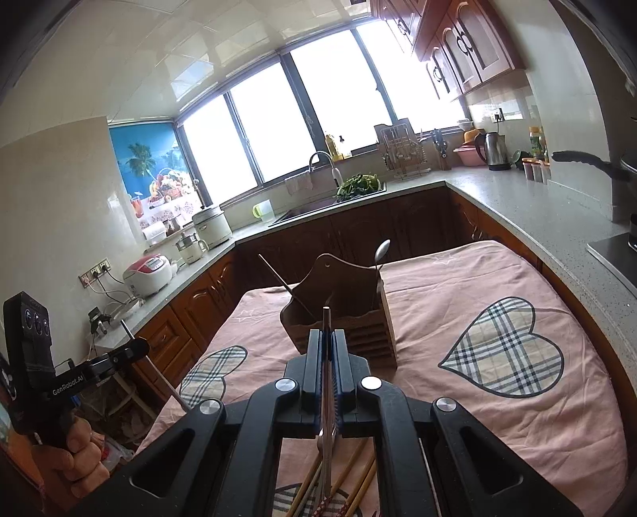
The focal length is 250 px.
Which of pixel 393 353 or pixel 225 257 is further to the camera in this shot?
pixel 225 257

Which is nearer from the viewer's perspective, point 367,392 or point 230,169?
point 367,392

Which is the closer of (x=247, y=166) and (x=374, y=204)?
(x=374, y=204)

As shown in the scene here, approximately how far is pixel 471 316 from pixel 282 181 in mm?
1904

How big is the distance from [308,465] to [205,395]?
0.278m

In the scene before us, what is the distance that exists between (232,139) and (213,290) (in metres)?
1.557

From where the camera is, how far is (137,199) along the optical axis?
5.031 ft

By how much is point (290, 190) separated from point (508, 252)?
175.6cm

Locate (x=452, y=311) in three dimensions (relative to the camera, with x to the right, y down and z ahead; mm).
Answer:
(235, 72, 404)

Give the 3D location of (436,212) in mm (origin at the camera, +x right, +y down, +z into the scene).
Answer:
(635, -340, 1252)

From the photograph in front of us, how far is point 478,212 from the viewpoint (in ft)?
2.545

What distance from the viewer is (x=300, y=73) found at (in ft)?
5.326

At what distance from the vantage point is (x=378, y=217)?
4.456 feet

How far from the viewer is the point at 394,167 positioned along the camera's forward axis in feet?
4.986

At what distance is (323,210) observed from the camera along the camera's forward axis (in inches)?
56.35

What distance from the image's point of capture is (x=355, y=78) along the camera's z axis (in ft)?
5.138

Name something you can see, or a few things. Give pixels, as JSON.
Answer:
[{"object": "slender metal-looking utensil handle", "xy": [326, 378]}]

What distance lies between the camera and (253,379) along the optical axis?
426 millimetres
